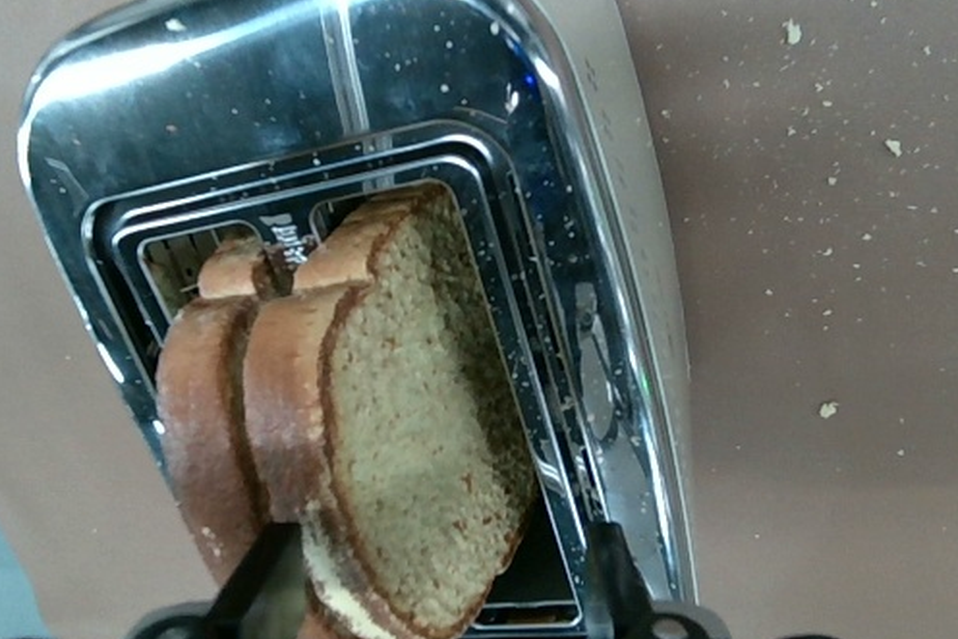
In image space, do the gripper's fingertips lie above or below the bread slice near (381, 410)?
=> below
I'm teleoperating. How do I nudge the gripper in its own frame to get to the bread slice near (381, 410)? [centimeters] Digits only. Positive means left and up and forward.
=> +1.4, +3.1, +0.6
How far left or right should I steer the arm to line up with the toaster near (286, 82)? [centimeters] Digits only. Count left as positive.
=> +3.4
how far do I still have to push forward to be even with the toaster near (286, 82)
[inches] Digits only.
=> 0.4
